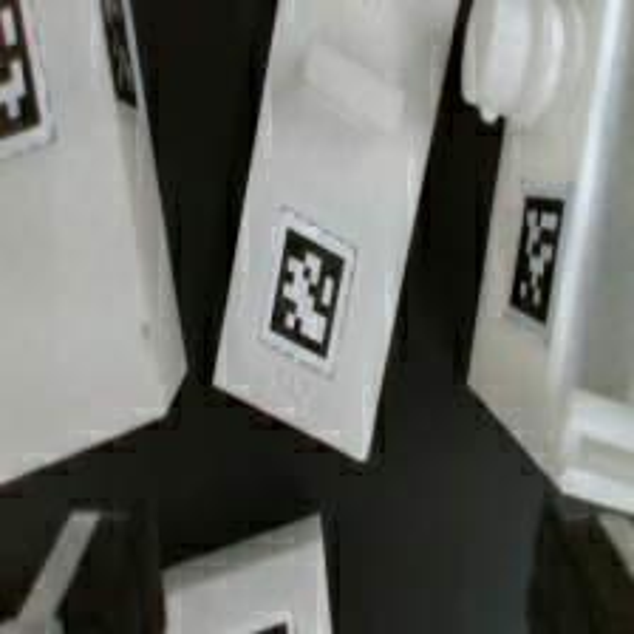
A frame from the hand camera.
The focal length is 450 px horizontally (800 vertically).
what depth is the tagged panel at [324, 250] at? about 5.6 inches
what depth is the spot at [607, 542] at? about 3.0 inches
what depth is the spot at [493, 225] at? about 6.3 inches
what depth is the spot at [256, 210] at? about 5.6 inches
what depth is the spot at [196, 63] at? about 5.8 inches
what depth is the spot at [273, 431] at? about 6.3 inches
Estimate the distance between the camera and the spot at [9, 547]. about 6.2 inches
